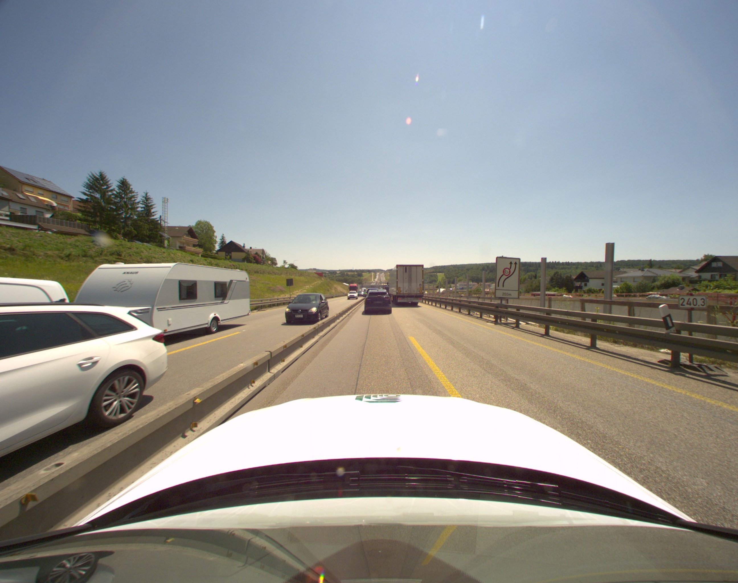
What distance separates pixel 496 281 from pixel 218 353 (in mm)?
12053

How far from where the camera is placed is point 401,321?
44.6 ft

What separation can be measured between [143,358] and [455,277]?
36927 millimetres

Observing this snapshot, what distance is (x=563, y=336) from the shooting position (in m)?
9.03

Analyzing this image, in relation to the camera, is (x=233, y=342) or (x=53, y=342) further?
(x=233, y=342)

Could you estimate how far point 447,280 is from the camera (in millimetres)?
42695

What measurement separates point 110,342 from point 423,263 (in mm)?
24284

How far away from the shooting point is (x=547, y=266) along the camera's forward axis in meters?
17.6

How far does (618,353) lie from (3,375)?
32.2 feet

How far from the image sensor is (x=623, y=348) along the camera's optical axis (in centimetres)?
707

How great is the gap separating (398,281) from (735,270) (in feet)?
292

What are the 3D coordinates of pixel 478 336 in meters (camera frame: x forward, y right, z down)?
(9.22, 3.48, 1.52)

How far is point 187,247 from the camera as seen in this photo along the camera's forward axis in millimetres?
79008

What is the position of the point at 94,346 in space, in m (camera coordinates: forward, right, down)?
(2.99, -3.03, 0.60)

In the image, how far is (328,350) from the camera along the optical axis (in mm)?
7080

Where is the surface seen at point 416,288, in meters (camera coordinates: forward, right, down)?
(26.07, 3.98, -0.14)

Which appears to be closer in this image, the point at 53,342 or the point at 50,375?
the point at 50,375

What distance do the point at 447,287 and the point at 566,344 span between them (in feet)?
116

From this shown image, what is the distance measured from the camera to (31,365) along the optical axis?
94.8 inches

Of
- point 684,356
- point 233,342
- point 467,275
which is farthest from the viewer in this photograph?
point 467,275

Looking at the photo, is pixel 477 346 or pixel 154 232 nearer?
pixel 477 346

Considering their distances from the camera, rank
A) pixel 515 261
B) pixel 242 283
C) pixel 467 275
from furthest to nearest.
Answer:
pixel 467 275 → pixel 515 261 → pixel 242 283

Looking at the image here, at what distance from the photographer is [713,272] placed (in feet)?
224
